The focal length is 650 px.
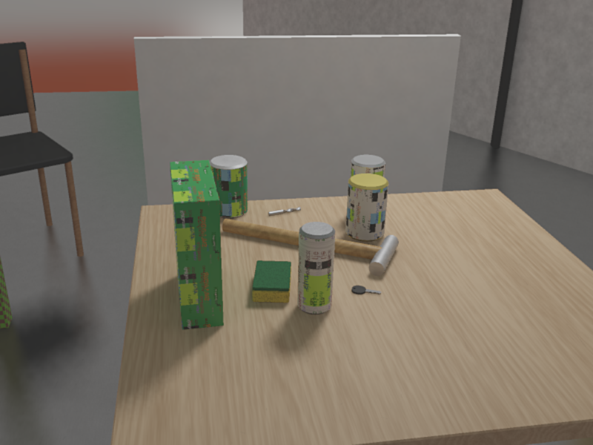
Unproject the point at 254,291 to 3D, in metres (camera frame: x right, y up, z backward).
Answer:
(-0.065, -0.107, -1.002)

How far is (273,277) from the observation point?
3.376 ft

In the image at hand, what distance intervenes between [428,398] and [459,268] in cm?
35.6

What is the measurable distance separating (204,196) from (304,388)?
0.931 ft

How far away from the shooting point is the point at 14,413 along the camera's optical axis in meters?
1.927

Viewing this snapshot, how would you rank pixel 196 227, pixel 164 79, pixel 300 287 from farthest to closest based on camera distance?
pixel 164 79 > pixel 300 287 > pixel 196 227

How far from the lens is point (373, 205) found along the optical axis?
3.851 feet

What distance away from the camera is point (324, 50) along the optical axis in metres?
1.596

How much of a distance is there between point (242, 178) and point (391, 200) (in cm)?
33.4

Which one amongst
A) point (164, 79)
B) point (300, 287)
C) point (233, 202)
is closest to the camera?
point (300, 287)

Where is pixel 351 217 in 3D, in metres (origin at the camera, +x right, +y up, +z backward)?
(0.102, 0.009, -1.199)

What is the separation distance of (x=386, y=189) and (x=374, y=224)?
2.66 inches

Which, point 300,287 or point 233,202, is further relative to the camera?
point 233,202

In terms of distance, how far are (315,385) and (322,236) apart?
0.210m

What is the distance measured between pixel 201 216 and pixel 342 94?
877 mm

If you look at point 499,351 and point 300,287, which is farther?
point 300,287

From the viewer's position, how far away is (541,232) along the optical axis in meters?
1.258

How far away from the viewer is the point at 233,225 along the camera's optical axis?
3.980ft

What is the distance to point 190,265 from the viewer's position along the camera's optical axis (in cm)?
89.8

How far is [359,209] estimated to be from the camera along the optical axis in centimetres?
118.1

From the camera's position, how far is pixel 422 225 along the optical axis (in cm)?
127.9

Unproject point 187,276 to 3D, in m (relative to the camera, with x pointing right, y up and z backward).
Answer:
(-0.151, -0.075, -0.904)
